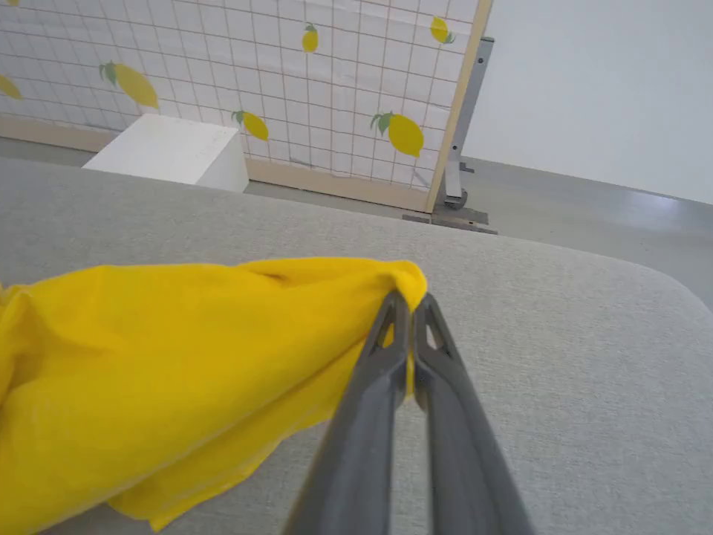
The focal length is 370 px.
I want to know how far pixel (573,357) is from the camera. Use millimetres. 271 mm or so.
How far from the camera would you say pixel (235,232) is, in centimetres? 33.7 cm, roughly.
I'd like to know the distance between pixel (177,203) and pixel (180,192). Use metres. 0.021 m or so.
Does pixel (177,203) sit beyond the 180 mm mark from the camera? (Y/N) Y
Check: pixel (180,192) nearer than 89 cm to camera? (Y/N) Y
